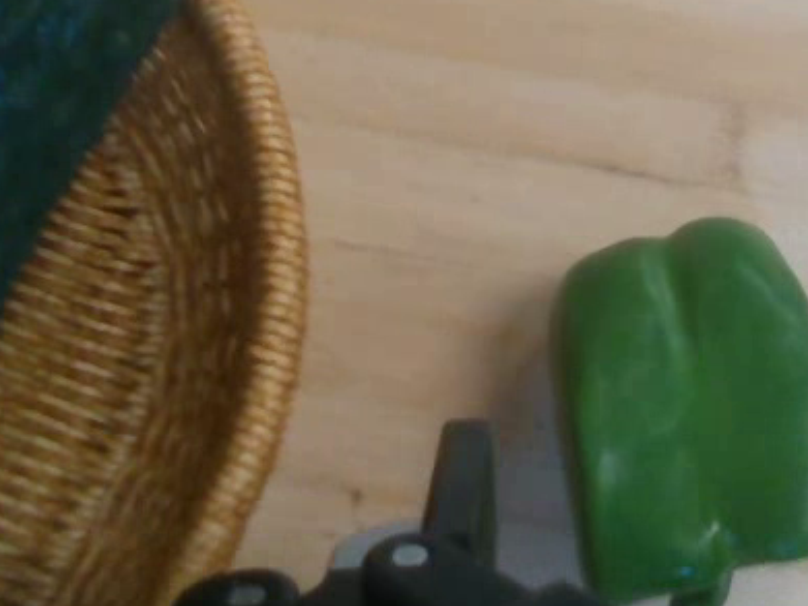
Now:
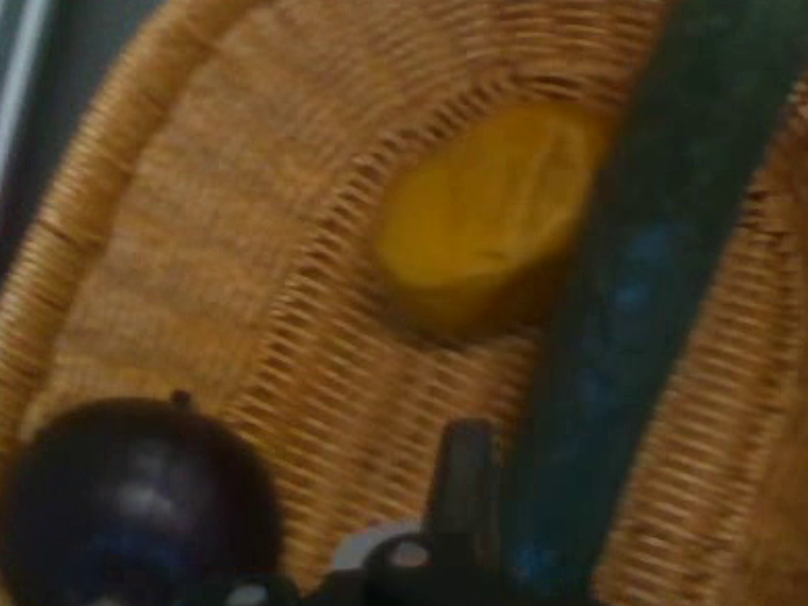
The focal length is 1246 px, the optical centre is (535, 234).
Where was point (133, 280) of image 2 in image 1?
out of view
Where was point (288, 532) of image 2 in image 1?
out of view
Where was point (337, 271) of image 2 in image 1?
out of view
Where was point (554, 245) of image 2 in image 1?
out of view
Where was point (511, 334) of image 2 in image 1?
out of view
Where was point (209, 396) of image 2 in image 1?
out of view
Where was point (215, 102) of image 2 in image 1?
out of view
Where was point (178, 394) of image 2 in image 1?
out of view
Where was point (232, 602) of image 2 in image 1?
on the gripper
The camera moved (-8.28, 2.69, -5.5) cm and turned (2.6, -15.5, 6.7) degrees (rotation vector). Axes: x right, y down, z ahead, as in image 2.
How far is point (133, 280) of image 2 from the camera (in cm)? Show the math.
Same point in image 1: out of view, so can't triangulate
Depth: about 39.9 cm
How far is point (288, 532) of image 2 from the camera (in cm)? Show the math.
Same point in image 1: out of view, so can't triangulate
Depth: about 39.9 cm
